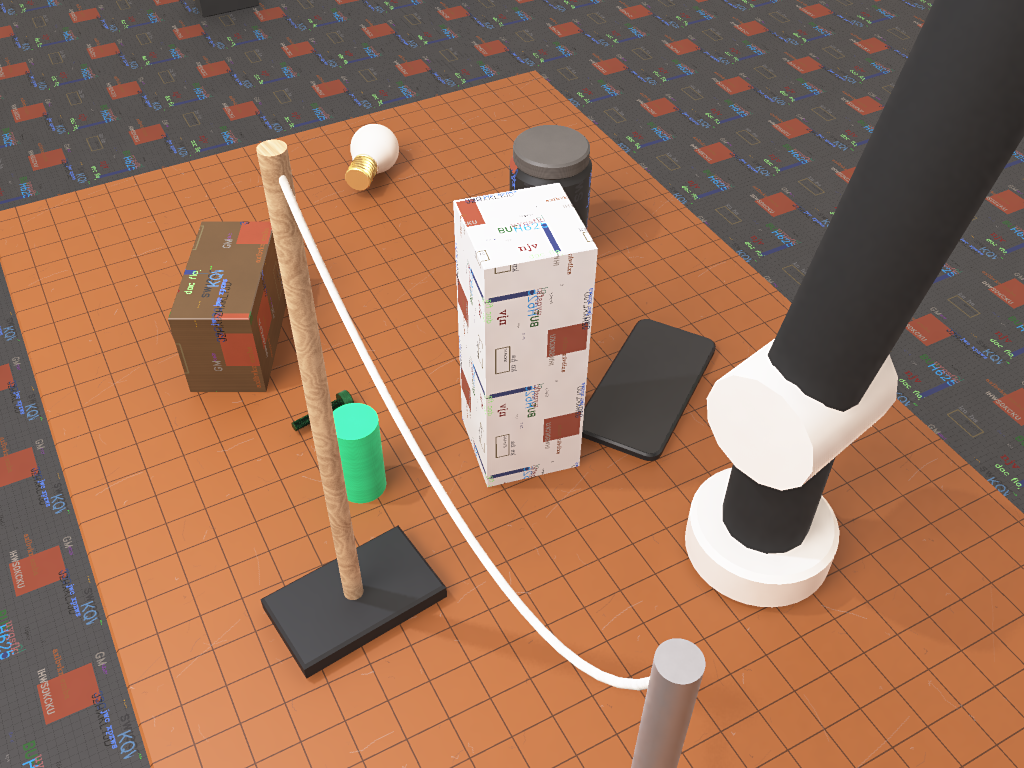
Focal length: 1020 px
measured depth of the bulb located at <371, 155>	99.2 centimetres
est. distance the bulb located at <371, 155> to the cylinder located at <360, 451>	39.7 centimetres
farther target (the surface at <676, 267>, the box located at <523, 329>)	the surface at <676, 267>
camera range to the cylinder located at <360, 451>	70.0 centimetres
depth of the surface at <280, 314>	86.6 centimetres
closest to lens, the surface at <1021, 502> or the surface at <273, 461>	the surface at <273, 461>
